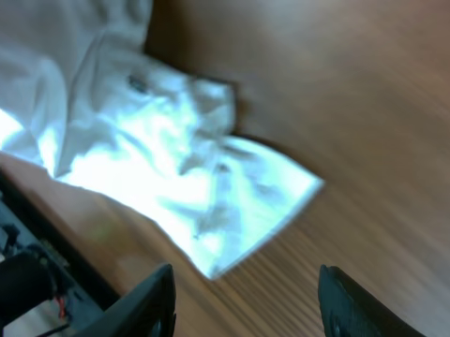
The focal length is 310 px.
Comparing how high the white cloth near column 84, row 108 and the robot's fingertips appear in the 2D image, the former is higher.
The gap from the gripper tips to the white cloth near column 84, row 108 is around 23.4 centimeters.
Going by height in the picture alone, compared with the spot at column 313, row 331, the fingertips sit higher.
